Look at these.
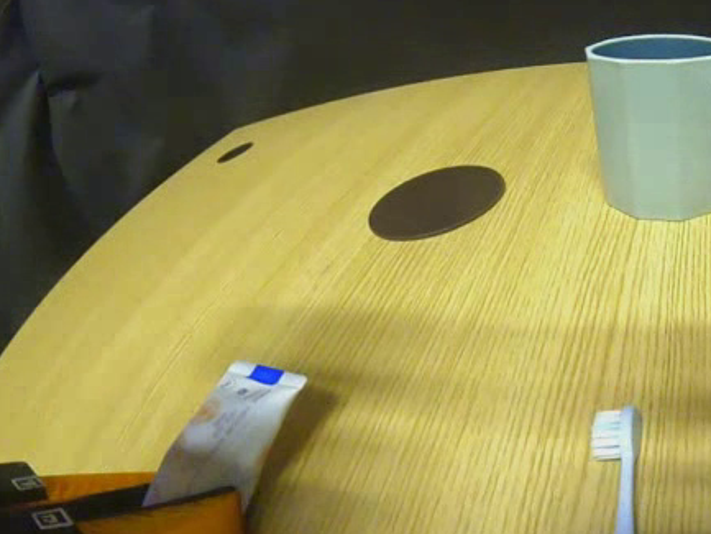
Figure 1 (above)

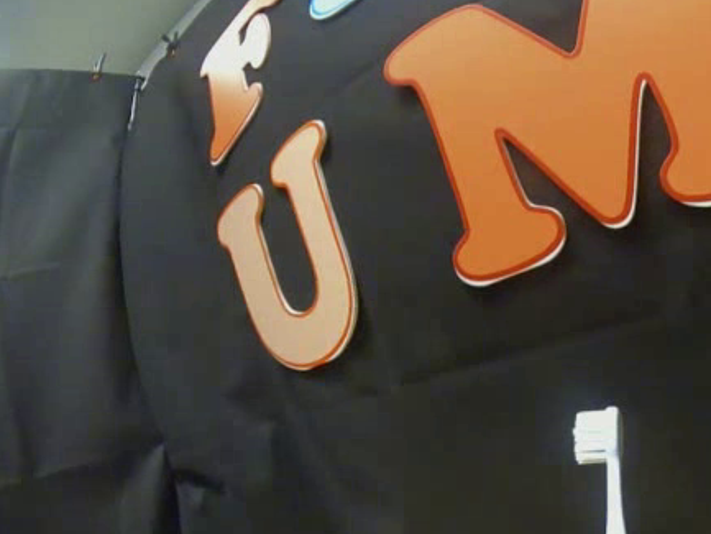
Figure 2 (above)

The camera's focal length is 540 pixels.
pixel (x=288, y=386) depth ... 74.1 centimetres
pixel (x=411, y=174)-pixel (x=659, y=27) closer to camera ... pixel (x=659, y=27)
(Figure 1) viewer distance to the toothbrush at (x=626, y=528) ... 12.9 centimetres
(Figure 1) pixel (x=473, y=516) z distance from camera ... 16.3 centimetres
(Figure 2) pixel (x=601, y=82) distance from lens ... 38.8 centimetres
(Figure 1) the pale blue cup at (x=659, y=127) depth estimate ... 22.1 centimetres
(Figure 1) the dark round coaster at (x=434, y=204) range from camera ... 36.0 centimetres
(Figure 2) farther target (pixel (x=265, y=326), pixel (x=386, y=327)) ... pixel (x=265, y=326)
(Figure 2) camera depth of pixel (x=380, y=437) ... 62.2 centimetres
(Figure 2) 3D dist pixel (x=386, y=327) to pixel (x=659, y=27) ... 44.1 centimetres
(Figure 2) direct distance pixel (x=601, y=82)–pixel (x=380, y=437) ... 50.7 centimetres
